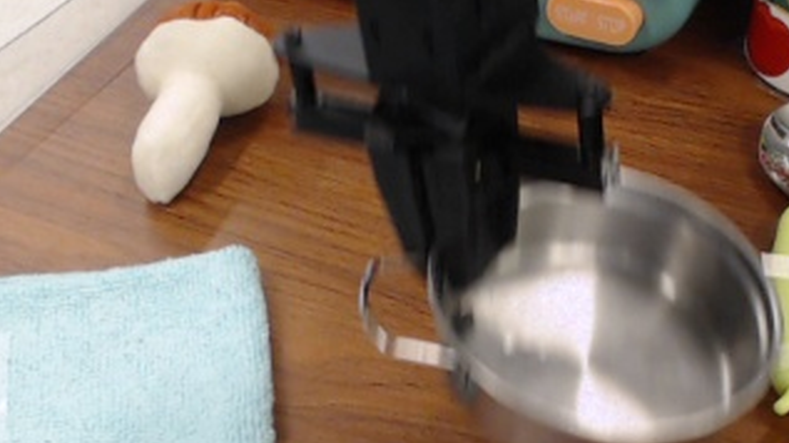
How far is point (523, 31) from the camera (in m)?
0.403
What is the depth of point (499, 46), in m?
0.399
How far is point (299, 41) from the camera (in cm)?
41.5
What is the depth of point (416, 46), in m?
0.384
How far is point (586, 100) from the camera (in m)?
0.375
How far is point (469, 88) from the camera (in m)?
0.385
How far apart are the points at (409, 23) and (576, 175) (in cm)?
5.8
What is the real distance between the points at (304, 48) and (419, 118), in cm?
3.6
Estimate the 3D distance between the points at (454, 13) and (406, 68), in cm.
2.2
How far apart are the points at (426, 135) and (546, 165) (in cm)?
3.7
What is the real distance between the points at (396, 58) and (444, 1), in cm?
2.4
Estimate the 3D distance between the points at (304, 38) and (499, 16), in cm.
5.7
